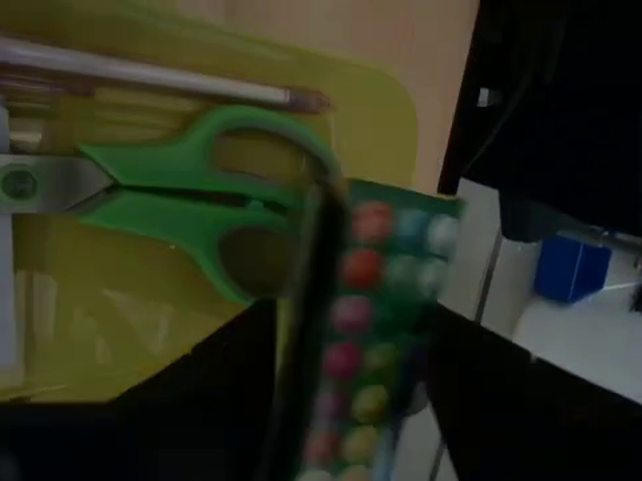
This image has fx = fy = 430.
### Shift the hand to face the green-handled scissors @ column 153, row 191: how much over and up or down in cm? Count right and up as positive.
[-6, +2]

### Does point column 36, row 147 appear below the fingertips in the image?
no

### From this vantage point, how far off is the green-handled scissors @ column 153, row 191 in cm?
14

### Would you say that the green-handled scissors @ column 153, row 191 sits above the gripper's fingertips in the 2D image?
yes

